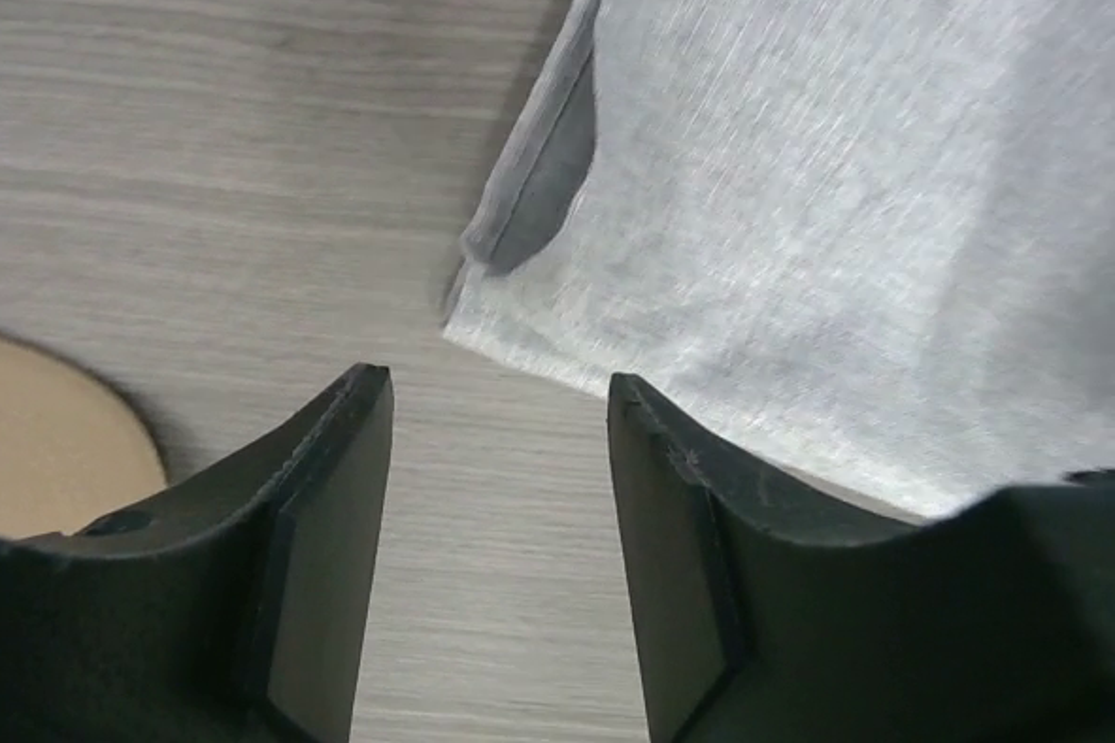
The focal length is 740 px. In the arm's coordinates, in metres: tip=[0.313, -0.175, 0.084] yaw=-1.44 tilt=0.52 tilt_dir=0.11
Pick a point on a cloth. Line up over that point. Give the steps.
Cloth: pixel (798, 187)
Spot straight below the gripper: (495, 274)
Offset right in the image ≈ 0.084 m
Offset up in the image ≈ 0.026 m
Image right, in the arm's axes = (cos(yaw), sin(yaw)) = (cos(-1.44), sin(-1.44)) = (0.130, -0.991)
Image up, in the arm's axes = (-sin(yaw), cos(yaw)) = (0.991, 0.130)
Move = offset right × image right + offset up × image up = 0.084 × (0.130, -0.991) + 0.026 × (0.991, 0.130) = (0.037, -0.080) m
New position = tip + move = (0.313, -0.175) + (0.037, -0.080) = (0.350, -0.255) m
Length of the move = √(0.037² + (-0.080)²) = 0.088 m
Already lined up (within 0.02 m)? 0.088 ≥ 0.02, so no
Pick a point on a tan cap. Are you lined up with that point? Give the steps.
Tan cap: pixel (23, 445)
Spot straight below the gripper: (495, 274)
Offset right in the image ≈ -0.141 m
Offset up in the image ≈ -0.050 m
Image right, in the arm's axes = (cos(yaw), sin(yaw)) = (cos(-1.44), sin(-1.44)) = (0.130, -0.991)
Image up, in the arm's axes = (-sin(yaw), cos(yaw)) = (0.991, 0.130)
Move = offset right × image right + offset up × image up = -0.141 × (0.130, -0.991) + (-0.050) × (0.991, 0.130) = (-0.068, 0.133) m
New position = tip + move = (0.313, -0.175) + (-0.068, 0.133) = (0.245, -0.042) m
Length of the move = √((-0.068)² + 0.133²) = 0.149 m
Lined up (within 0.02 m)? 0.149 ≥ 0.02, so no
